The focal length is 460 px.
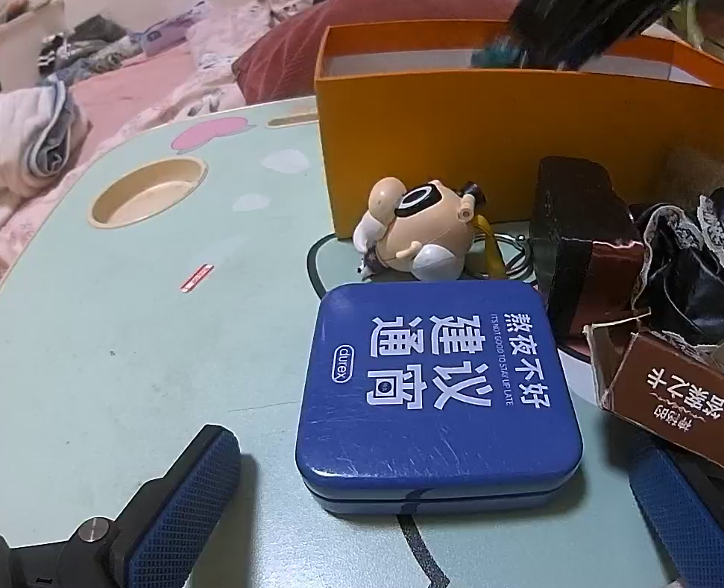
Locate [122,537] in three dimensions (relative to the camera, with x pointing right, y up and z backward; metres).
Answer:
(-0.047, -0.045, -0.069)

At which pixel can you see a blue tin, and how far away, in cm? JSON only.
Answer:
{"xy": [436, 388], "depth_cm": 10.3}

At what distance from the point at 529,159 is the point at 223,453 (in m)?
0.145

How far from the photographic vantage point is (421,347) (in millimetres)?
112

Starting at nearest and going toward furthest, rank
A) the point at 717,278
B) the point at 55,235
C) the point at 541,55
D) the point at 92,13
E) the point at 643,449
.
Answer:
1. the point at 643,449
2. the point at 717,278
3. the point at 541,55
4. the point at 55,235
5. the point at 92,13

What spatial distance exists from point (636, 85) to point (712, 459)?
13.9 centimetres

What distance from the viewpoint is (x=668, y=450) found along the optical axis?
81mm

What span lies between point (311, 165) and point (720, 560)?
0.239 meters

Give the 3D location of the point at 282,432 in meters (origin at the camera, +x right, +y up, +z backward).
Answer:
(-0.023, -0.038, -0.124)

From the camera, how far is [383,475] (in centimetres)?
9.0

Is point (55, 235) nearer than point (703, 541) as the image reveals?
No

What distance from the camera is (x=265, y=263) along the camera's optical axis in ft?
0.597

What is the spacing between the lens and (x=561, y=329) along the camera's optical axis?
131 mm

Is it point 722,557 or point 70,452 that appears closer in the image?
point 722,557

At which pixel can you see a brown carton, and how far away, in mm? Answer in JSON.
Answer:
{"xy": [712, 411], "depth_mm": 73}

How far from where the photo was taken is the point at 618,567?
82 millimetres

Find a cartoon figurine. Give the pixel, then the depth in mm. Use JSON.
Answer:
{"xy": [417, 232], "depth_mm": 143}

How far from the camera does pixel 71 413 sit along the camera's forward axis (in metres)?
0.134

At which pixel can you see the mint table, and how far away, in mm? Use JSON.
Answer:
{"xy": [86, 329], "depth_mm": 165}

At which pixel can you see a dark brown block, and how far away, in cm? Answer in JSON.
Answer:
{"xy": [578, 209], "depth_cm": 12.3}

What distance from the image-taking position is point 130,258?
0.197 meters

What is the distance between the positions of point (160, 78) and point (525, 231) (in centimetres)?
107.7
